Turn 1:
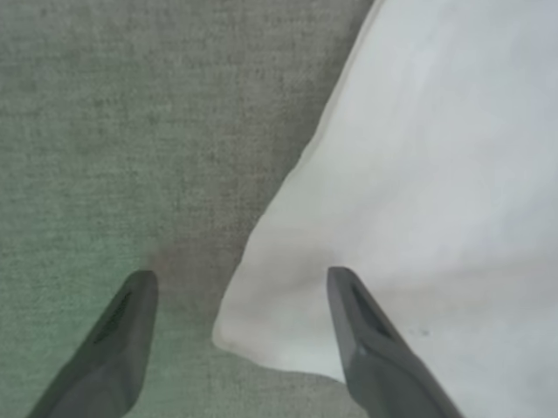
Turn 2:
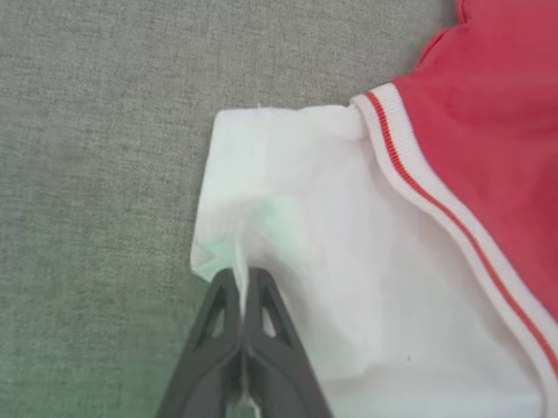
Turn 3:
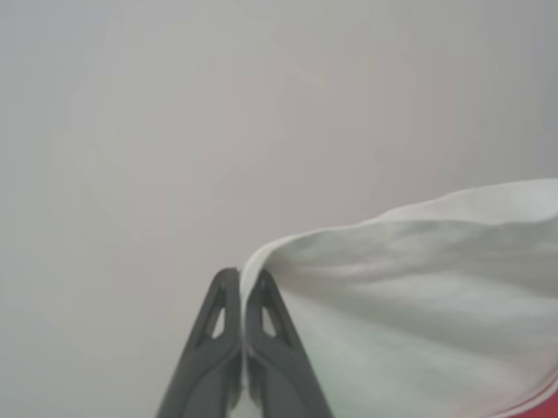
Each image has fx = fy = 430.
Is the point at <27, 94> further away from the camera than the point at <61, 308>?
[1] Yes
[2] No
2
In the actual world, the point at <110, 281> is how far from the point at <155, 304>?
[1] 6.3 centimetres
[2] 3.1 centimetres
1
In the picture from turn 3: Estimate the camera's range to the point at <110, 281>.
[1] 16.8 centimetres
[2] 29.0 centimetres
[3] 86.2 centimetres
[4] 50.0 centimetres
4
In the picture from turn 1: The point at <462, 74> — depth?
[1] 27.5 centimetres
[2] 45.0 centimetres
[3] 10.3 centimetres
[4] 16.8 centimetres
3
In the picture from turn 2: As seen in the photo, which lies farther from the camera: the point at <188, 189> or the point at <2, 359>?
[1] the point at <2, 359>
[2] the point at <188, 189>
2
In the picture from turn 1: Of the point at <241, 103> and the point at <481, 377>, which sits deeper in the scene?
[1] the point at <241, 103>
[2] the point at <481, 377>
2
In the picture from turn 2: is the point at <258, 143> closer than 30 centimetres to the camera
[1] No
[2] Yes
2
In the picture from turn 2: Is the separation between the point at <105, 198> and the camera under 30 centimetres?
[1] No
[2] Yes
2
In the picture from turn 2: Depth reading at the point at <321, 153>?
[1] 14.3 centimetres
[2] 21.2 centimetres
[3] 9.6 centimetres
1
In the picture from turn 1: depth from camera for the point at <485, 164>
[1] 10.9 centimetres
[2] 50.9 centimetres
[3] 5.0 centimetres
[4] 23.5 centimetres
1
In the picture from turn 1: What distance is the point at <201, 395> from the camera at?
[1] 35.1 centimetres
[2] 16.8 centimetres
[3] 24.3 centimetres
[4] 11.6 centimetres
4
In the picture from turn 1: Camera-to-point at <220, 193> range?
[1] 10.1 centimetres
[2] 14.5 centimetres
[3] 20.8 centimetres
1
